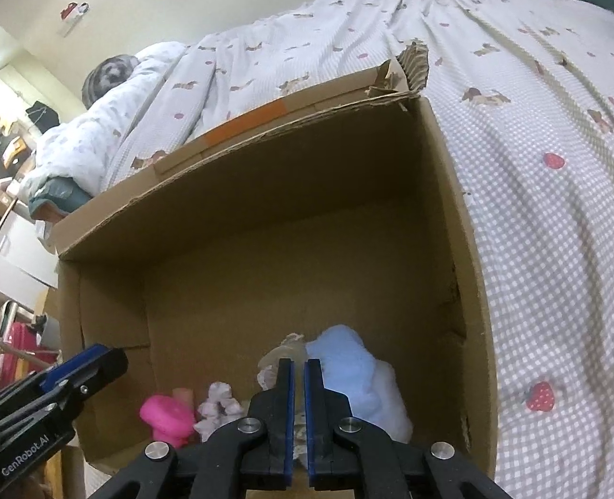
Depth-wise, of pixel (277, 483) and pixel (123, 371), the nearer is pixel (277, 483).
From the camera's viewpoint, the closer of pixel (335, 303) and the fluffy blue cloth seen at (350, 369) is the fluffy blue cloth seen at (350, 369).
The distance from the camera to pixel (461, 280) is 0.104 meters.
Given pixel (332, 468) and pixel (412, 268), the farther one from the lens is pixel (412, 268).
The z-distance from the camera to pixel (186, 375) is 0.234 meters.
